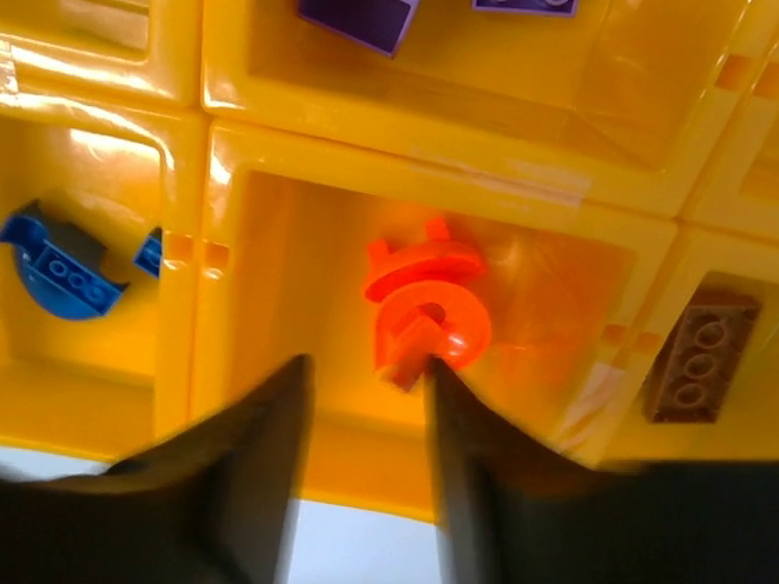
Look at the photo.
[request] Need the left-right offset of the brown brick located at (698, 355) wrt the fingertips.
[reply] Right 0.14 m
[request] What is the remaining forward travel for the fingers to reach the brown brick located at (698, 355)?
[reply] 0.05 m
